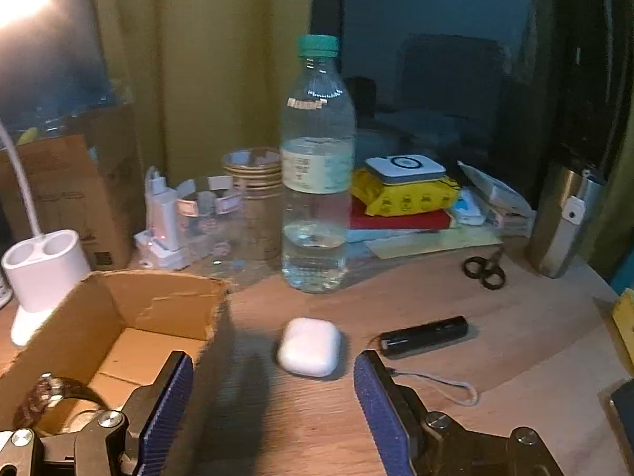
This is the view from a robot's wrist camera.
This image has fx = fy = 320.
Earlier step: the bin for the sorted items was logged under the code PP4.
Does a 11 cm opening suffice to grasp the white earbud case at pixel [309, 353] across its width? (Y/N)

Y.

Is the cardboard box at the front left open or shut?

It is open at the top.

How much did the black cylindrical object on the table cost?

Can't tell from the photo.

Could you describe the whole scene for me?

A wooden table holds a clear plastic bottle, a small white rounded case, a black cylinder with a strap, scissors and a cardboard box. Behind them are stacked cups, a pile of packets and papers, and a metal tumbler, with a curtain and dark glass at the back. Gripper jaws show along the bottom edge.

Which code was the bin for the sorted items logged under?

PP4

